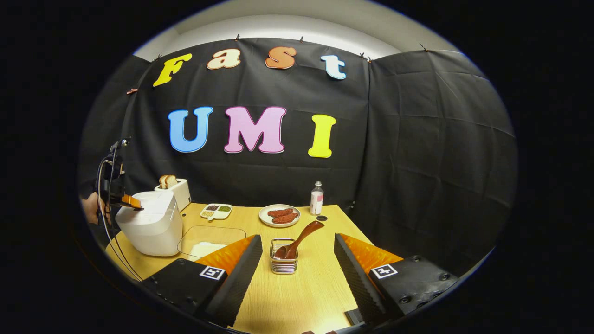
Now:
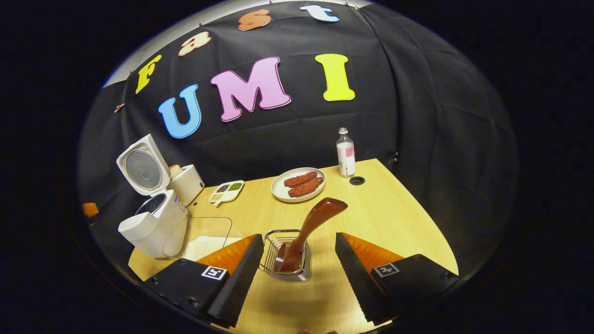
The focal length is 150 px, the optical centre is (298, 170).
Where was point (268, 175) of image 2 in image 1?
[253, 205]
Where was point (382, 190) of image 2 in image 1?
[340, 227]
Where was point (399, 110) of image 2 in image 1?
[362, 168]
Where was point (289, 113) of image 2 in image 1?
[279, 160]
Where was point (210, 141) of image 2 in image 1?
[207, 164]
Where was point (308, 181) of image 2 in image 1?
[286, 214]
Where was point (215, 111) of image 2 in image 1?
[221, 140]
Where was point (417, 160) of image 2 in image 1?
[369, 208]
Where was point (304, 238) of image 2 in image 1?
[298, 243]
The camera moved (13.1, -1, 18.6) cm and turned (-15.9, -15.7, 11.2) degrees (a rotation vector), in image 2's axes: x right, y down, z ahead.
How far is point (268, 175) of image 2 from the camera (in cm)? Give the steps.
In image 1: (253, 205)
Lens distortion: too large to triangulate
Estimated depth ≈ 79.4 cm
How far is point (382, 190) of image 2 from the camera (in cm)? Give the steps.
In image 1: (340, 227)
Lens distortion: too large to triangulate
Estimated depth ≈ 40.0 cm
